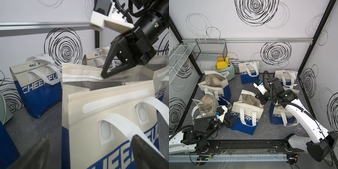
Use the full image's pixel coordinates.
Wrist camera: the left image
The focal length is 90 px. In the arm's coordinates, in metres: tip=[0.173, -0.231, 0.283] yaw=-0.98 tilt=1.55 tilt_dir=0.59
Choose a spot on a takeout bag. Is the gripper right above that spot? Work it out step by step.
Takeout bag: at (121, 111)
Spot straight below the gripper: (91, 164)
Offset right in the picture ≈ 0.048 m
Offset up in the picture ≈ 0.051 m
Picture right, in the arm's axes = (cos(yaw), sin(yaw)) = (cos(-0.98), sin(-0.98)) = (0.557, -0.830)
Picture up, in the arm's axes = (-sin(yaw), cos(yaw)) = (0.830, 0.557)
Move = offset right * picture right + offset up * picture up = 0.048 * (0.557, -0.830) + 0.051 * (0.830, 0.557) = (0.069, -0.011) m
Target = tip + move = (0.173, -0.231) + (0.069, -0.011) = (0.242, -0.242) m
Distance to move = sqrt(0.069^2 + (-0.011)^2) = 0.070 m
Lined up (within 0.02 m)? 0.070 >= 0.02, so no
